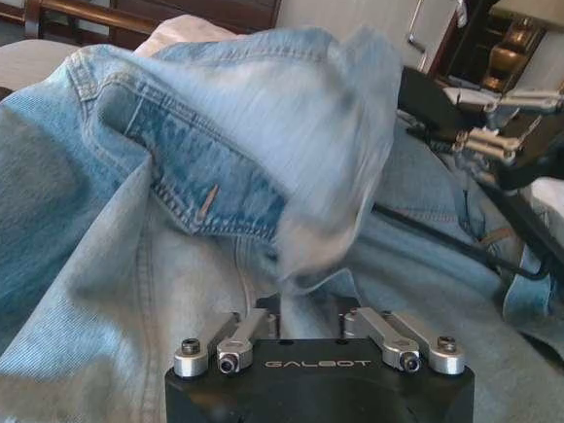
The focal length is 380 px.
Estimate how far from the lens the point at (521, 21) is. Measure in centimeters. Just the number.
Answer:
226.0
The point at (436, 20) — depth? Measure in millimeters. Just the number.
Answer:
3399
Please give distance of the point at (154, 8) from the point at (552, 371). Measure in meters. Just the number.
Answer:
3.095
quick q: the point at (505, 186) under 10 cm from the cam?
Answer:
No.
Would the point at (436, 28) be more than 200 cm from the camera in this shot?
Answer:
Yes.
